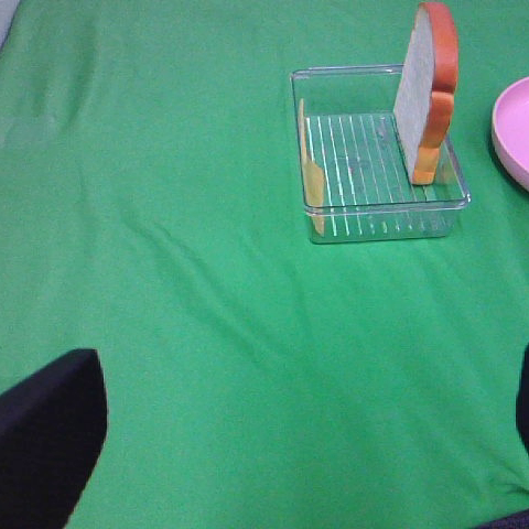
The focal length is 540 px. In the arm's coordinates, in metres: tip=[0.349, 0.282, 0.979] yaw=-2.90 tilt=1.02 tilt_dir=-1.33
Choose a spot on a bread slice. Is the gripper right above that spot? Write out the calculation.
Bread slice: at (424, 104)
Where the gripper would land: below the picture
Error right in the picture ≈ 0.099 m
Error up in the picture ≈ 0.317 m
Picture right, in the arm's axes = (cos(yaw), sin(yaw)) = (cos(-2.90), sin(-2.90)) = (-0.971, -0.239)
Picture up, in the arm's axes = (-sin(yaw), cos(yaw)) = (0.239, -0.971)
Move = error right × picture right + error up × picture up = 0.099 × (-0.971, -0.239) + 0.317 × (0.239, -0.971) = (-0.020, -0.331) m
Target = tip + move = (0.349, 0.282) + (-0.020, -0.331) = (0.329, -0.049) m
Distance to move = √((-0.020)² + (-0.331)²) = 0.332 m
Lined up (within 0.02 m)? 0.332 ≥ 0.02, so no
